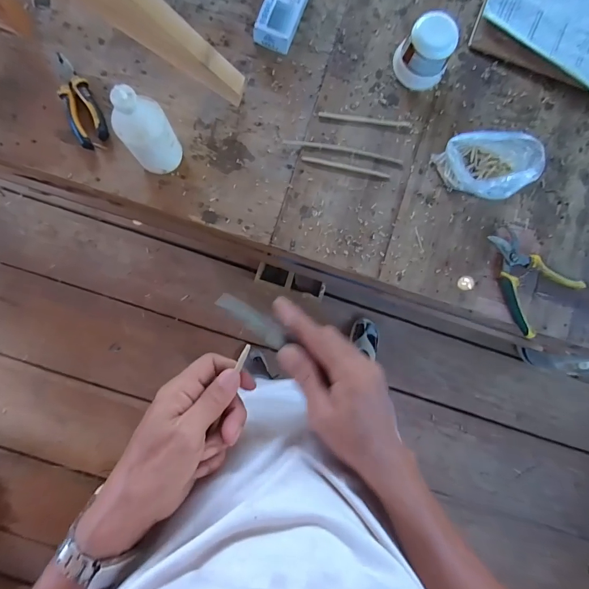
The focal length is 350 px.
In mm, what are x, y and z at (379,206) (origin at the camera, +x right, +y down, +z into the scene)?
(150, -156, 626)

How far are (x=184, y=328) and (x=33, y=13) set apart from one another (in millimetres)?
938

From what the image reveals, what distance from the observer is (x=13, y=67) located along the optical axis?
621 mm

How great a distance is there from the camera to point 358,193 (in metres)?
0.625

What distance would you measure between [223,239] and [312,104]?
2.252 ft

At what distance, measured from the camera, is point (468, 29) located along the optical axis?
0.652m

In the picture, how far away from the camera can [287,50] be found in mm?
633

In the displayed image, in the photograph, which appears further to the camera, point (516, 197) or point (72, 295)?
point (72, 295)

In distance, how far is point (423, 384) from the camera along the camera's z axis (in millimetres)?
1354

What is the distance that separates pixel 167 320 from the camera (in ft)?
4.331

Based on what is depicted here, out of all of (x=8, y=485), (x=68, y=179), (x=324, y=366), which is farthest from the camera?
(x=8, y=485)

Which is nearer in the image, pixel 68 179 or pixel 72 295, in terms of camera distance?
pixel 68 179

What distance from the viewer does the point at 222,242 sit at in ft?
4.082

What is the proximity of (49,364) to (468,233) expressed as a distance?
1439 millimetres

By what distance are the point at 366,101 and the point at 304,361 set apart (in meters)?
0.544

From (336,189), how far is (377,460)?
18.38 inches

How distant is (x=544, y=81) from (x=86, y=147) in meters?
0.835

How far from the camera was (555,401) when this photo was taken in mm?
1352

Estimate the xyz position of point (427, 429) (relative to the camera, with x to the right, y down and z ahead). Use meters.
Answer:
(0.518, 0.527, 1.380)

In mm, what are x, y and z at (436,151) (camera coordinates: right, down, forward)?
(255, -256, 633)

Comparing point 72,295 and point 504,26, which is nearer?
point 504,26

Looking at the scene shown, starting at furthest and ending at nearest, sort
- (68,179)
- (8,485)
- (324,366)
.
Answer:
1. (8,485)
2. (68,179)
3. (324,366)

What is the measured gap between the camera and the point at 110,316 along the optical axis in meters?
1.314
